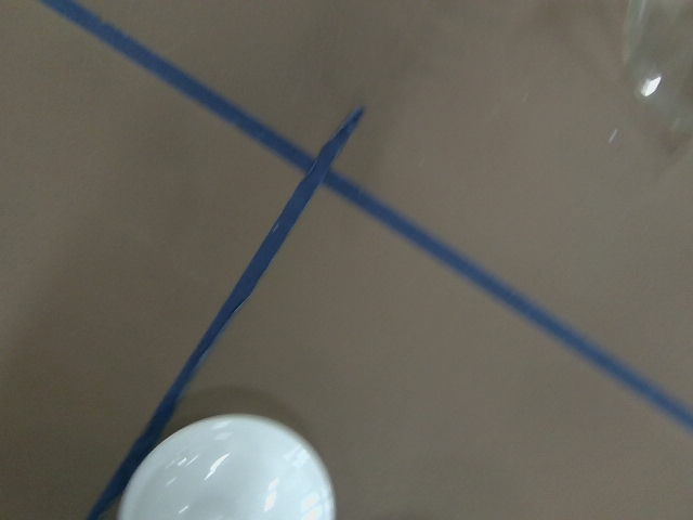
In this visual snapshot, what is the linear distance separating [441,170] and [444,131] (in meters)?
0.023

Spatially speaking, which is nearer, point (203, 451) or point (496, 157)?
point (203, 451)

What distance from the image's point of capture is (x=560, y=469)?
0.997ft

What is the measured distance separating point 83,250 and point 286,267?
10.1 cm

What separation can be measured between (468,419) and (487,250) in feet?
0.324

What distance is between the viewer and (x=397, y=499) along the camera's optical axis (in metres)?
0.281

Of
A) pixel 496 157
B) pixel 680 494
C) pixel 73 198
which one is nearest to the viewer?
pixel 73 198

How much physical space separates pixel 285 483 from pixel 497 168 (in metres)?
0.214

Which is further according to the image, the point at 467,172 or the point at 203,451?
the point at 467,172

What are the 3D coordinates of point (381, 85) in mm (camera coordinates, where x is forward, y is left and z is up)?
(284, -20, 100)

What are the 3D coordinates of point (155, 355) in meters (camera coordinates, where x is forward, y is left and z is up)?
(0.255, 0.097, -0.047)

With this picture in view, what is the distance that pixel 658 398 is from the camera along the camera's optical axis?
320 mm

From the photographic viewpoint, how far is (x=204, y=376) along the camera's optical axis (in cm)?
26.0

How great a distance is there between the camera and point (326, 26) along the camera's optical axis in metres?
0.278

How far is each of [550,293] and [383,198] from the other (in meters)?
0.118

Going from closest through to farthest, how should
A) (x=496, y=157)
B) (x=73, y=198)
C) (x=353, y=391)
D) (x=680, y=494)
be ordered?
1. (x=73, y=198)
2. (x=353, y=391)
3. (x=496, y=157)
4. (x=680, y=494)

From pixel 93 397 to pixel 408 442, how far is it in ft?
0.549

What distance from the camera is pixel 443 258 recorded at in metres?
0.290

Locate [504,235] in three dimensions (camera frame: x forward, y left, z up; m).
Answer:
(0.299, -0.093, 0.016)

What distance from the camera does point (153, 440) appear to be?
25.4 cm

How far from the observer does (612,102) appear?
317 mm

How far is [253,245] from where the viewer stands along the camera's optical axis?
0.878 feet
